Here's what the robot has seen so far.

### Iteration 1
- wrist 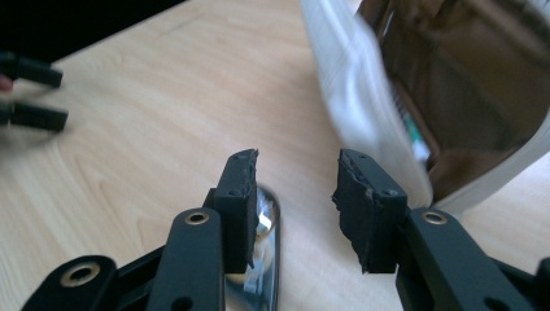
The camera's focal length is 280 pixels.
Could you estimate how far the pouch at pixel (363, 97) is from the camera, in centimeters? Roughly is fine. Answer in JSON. {"value_cm": 13}
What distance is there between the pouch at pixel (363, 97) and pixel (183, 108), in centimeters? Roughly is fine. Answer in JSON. {"value_cm": 21}
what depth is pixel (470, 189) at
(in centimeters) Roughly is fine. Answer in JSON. {"value_cm": 15}

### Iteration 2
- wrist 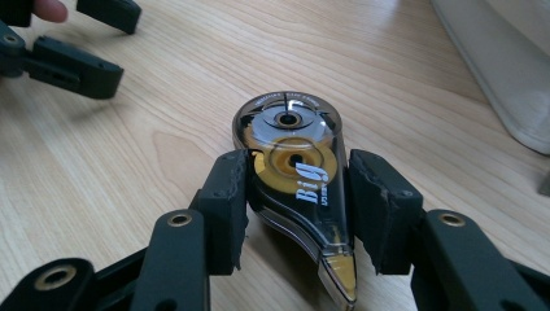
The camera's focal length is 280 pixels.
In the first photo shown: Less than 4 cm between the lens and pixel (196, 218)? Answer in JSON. {"value": false}

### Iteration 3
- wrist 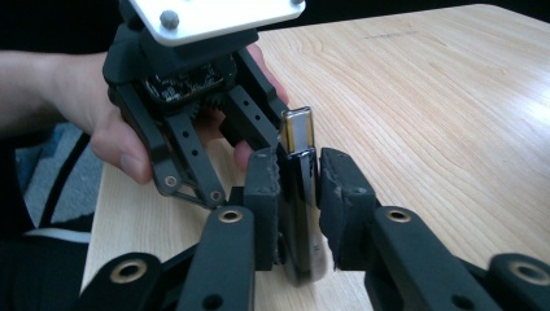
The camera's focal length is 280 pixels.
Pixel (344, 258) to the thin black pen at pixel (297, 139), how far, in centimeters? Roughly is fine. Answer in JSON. {"value_cm": 4}
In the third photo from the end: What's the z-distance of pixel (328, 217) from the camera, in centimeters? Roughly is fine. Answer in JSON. {"value_cm": 19}
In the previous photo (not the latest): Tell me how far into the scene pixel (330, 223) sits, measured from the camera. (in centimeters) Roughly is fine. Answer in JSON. {"value_cm": 8}
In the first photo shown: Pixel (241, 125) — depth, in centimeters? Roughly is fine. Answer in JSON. {"value_cm": 26}
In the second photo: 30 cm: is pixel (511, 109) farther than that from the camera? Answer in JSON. {"value": false}
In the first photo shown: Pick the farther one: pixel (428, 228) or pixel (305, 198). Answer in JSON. {"value": "pixel (305, 198)"}
